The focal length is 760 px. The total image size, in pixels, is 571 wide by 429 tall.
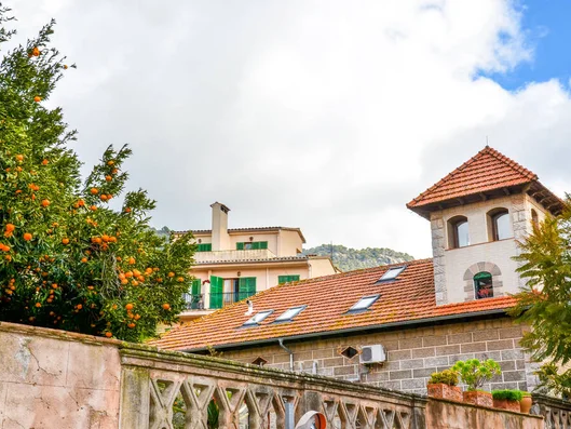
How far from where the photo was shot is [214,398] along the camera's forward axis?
20.8ft

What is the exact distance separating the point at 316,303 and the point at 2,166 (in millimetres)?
15261

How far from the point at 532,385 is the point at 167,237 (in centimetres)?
927

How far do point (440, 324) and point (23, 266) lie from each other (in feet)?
40.6

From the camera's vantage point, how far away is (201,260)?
154 feet

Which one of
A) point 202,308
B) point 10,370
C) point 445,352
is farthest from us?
point 202,308

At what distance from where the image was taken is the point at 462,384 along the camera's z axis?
1789 cm

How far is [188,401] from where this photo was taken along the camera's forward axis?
5.88 meters

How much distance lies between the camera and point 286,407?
6880 millimetres

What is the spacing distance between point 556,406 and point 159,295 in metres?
7.36

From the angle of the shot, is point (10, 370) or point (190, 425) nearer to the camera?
point (10, 370)

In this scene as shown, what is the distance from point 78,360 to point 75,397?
9.5 inches

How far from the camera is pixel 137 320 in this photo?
11.1 metres

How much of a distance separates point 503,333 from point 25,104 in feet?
41.5

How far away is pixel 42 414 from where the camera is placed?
478 centimetres

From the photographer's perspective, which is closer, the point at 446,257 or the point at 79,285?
the point at 79,285

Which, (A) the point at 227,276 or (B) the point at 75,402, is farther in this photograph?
(A) the point at 227,276

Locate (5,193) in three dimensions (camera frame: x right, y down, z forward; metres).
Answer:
(-3.19, -0.23, 8.73)

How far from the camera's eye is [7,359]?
4717mm

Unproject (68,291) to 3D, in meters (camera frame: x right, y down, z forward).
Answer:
(-2.95, 1.04, 10.39)

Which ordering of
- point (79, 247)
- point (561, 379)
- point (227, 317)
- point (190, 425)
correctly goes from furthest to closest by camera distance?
1. point (227, 317)
2. point (561, 379)
3. point (79, 247)
4. point (190, 425)

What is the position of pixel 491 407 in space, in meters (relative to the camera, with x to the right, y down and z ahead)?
(3.07, 2.87, 11.24)

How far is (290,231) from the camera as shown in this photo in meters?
50.8
